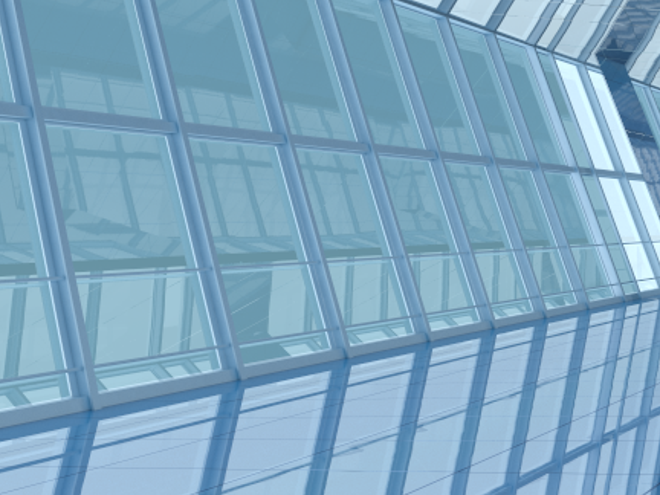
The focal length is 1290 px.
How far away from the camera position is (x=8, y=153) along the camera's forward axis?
47.4m

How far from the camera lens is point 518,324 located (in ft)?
59.0

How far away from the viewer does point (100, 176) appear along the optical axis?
44.9 m

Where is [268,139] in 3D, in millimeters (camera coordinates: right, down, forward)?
(-656, -1119, 14002)

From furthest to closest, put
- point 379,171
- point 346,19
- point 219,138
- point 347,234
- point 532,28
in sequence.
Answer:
point 346,19
point 347,234
point 532,28
point 379,171
point 219,138

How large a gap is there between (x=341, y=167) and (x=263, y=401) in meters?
28.7

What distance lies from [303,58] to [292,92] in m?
1.16

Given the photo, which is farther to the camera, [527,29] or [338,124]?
[338,124]

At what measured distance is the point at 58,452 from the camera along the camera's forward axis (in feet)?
26.8

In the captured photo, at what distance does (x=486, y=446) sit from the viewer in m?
7.23

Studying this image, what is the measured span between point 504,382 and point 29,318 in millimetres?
37609

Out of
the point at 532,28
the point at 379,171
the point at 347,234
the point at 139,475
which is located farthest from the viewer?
the point at 347,234

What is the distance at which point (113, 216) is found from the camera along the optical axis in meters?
44.4

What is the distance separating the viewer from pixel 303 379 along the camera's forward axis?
11.9 metres

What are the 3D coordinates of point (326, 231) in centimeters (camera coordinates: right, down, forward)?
(-10, -52, 3859)

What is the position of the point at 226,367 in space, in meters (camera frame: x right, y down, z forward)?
(-0.88, 0.97, 12.29)

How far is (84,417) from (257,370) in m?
2.80

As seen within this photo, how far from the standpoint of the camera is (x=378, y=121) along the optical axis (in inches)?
1529

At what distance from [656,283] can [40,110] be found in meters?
14.6

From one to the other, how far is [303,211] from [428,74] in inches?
1027

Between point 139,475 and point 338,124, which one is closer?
point 139,475

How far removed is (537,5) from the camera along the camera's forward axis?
55.2 ft

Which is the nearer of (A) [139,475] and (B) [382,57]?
(A) [139,475]
